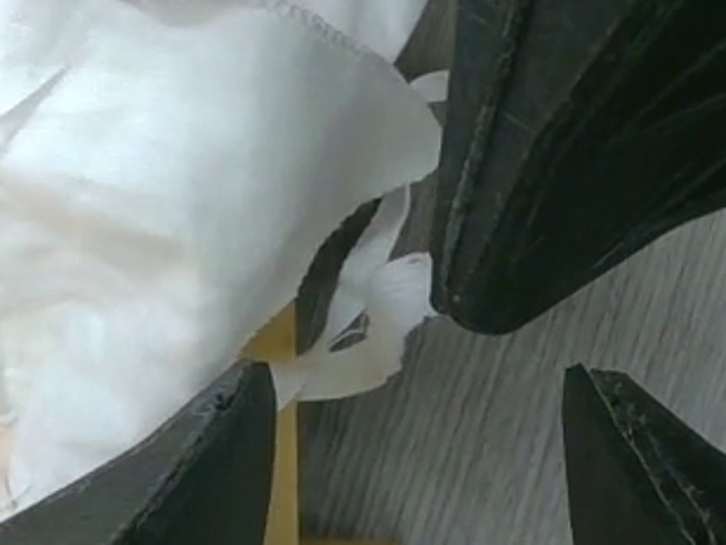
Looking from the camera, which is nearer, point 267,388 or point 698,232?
point 267,388

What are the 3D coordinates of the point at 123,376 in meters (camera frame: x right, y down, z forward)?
(-0.035, 0.015, 0.154)

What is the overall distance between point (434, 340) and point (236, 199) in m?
0.137

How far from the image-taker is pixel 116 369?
0.508 ft

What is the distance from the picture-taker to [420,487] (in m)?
0.272

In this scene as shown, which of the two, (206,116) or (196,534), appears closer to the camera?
(196,534)

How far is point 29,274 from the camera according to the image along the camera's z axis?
157 mm

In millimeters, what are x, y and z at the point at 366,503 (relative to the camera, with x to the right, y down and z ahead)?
(2, 62, 277)

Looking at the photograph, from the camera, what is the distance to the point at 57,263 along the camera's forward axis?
0.504ft

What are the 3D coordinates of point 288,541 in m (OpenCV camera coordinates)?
(-0.016, 0.058, 0.224)

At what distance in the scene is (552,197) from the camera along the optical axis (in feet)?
0.358

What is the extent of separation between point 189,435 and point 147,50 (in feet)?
0.169

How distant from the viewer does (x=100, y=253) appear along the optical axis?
14.9cm

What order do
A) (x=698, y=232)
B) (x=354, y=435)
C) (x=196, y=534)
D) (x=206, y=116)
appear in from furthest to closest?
(x=354, y=435) > (x=698, y=232) > (x=206, y=116) > (x=196, y=534)

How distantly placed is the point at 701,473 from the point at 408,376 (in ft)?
0.577

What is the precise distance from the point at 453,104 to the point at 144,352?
6.4 centimetres

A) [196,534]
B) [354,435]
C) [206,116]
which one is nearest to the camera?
[196,534]

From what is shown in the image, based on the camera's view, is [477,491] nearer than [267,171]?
No

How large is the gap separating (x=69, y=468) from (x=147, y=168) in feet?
0.165

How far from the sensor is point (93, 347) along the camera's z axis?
0.157 m

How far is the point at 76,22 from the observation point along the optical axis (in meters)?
0.133

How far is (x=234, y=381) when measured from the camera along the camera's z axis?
139 millimetres

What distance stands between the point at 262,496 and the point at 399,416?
139 millimetres
